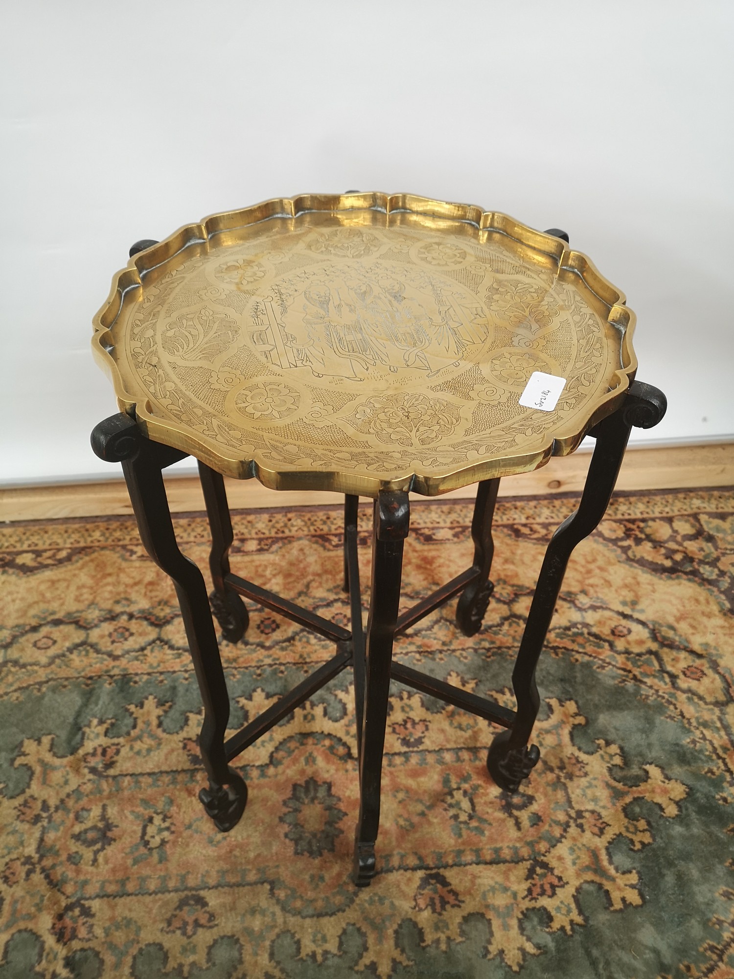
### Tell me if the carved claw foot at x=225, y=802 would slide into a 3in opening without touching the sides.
Yes.

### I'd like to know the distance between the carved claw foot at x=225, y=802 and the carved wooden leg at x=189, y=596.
About 10.6in.

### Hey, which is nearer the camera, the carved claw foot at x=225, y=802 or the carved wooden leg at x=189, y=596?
The carved wooden leg.

